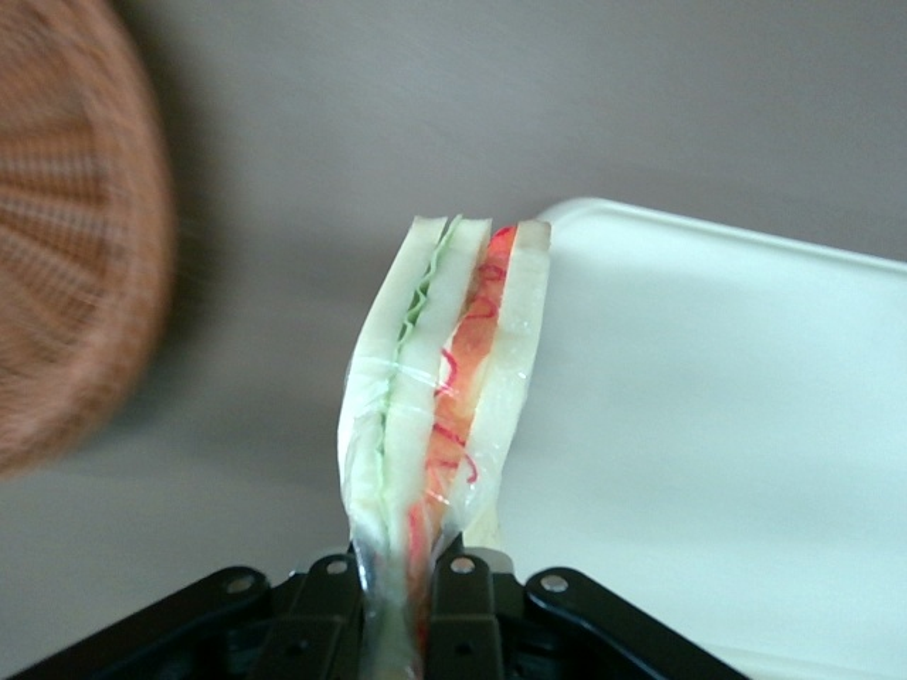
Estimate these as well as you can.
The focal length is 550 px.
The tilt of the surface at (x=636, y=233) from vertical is 90°.
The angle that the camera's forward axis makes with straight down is 17°.
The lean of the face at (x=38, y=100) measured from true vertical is 86°.
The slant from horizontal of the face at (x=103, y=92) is 29°.
